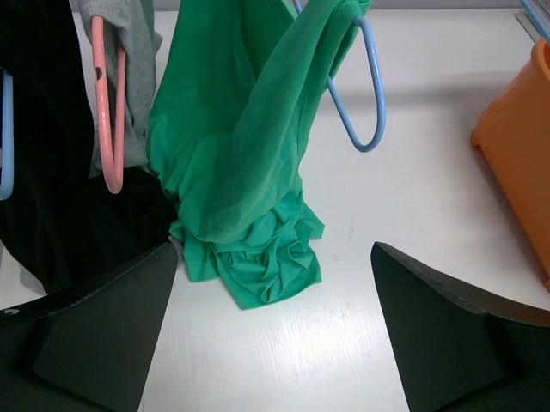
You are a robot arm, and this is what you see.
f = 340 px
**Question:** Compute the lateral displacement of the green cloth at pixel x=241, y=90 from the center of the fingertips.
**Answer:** From here, 1.4 in left.

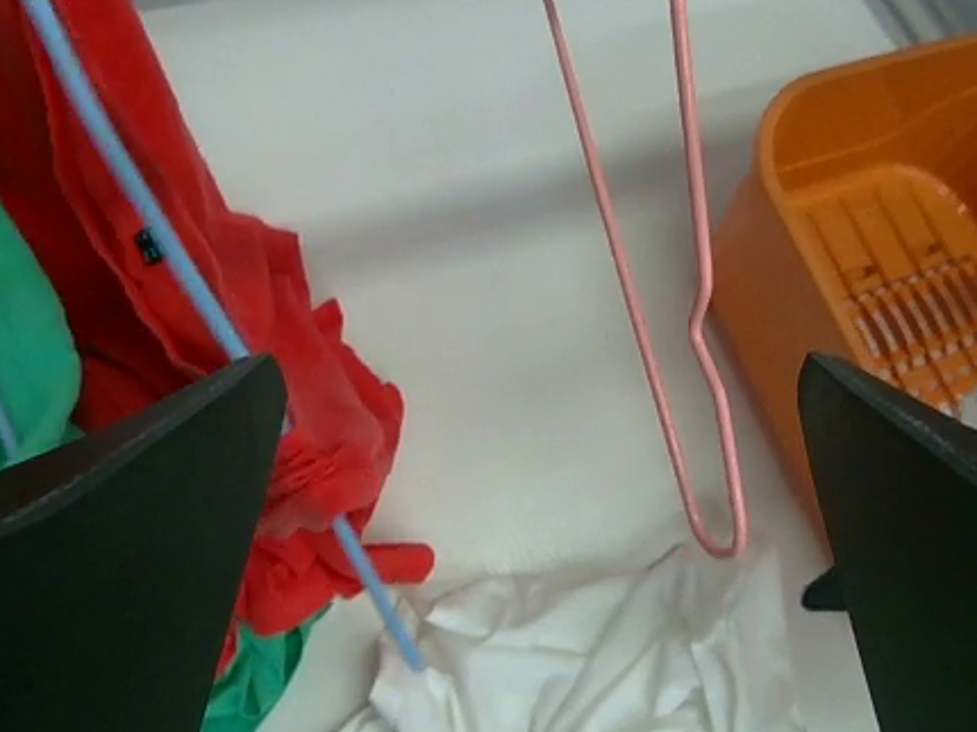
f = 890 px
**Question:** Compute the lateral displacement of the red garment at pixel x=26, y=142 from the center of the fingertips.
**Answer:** From here, 9.2 in left.

